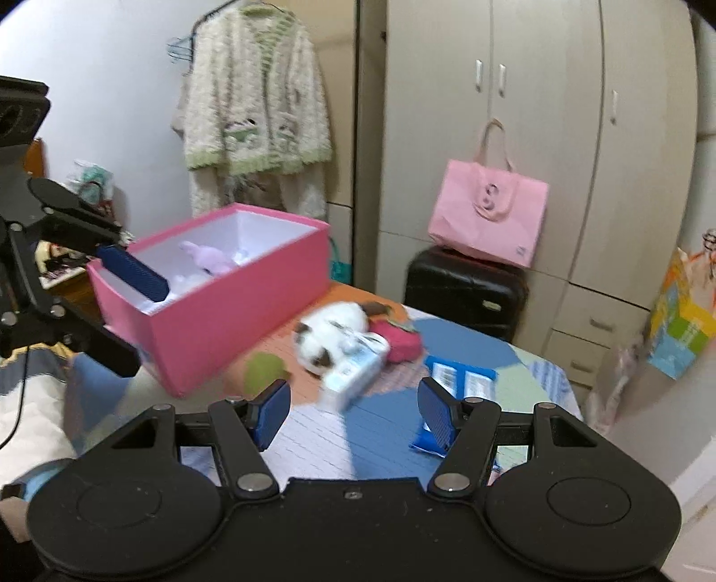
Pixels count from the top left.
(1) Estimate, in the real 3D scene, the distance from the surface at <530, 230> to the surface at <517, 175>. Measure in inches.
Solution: 6.6
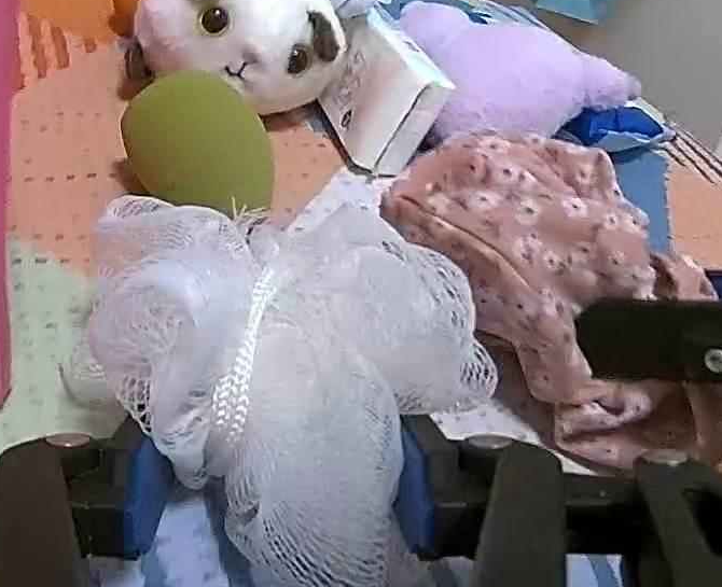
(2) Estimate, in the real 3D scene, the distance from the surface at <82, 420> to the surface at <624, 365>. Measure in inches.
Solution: 4.7
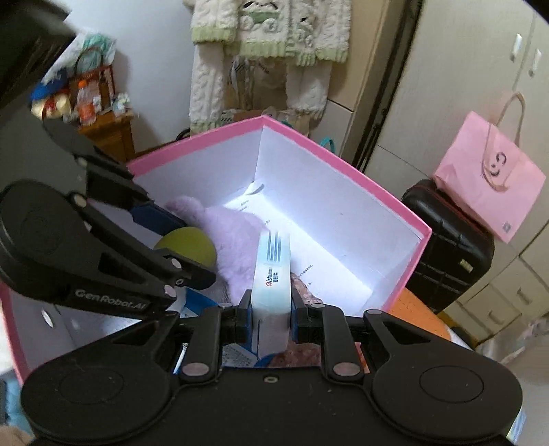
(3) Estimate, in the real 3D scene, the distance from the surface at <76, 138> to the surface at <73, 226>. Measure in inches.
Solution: 3.5
